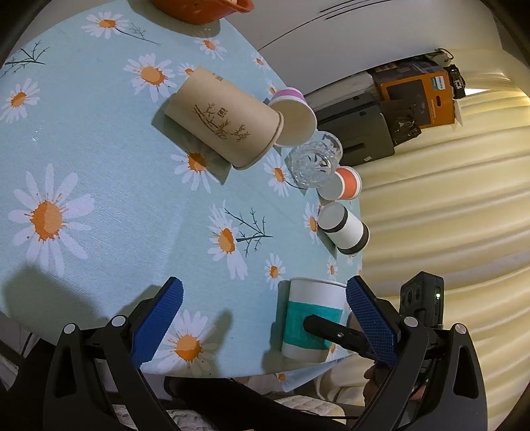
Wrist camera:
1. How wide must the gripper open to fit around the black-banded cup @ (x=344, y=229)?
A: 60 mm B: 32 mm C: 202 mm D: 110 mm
A: 60 mm
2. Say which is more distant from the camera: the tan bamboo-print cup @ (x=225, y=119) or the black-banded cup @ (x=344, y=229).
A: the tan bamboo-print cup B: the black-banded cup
B: the black-banded cup
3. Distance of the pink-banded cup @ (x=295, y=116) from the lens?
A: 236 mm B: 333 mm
A: 236 mm
